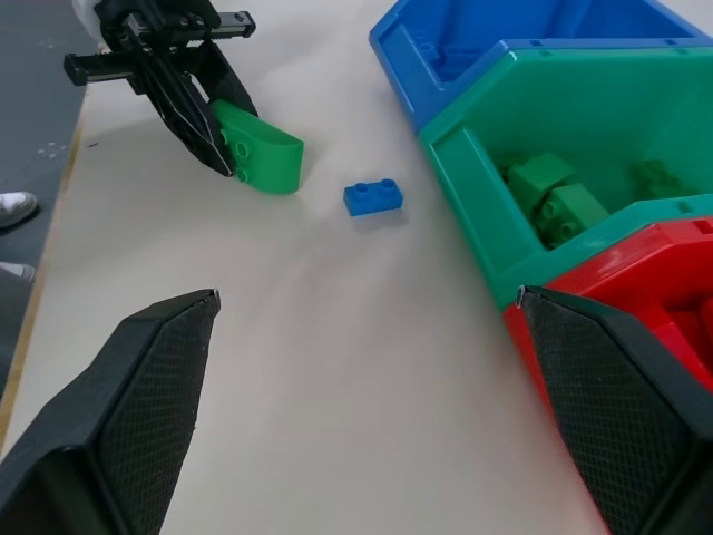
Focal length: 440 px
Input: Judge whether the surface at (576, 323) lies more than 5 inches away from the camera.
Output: no
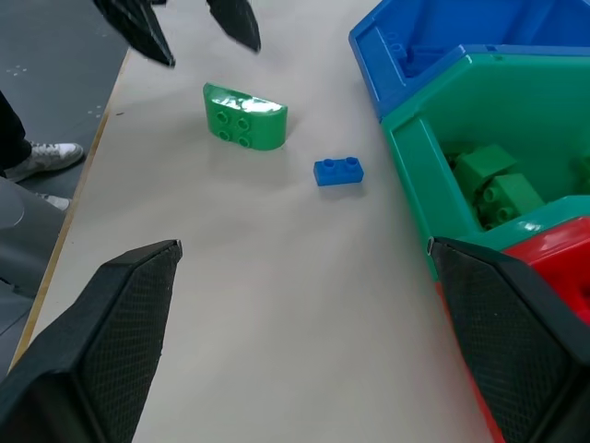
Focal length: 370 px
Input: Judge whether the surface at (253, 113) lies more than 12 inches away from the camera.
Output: no
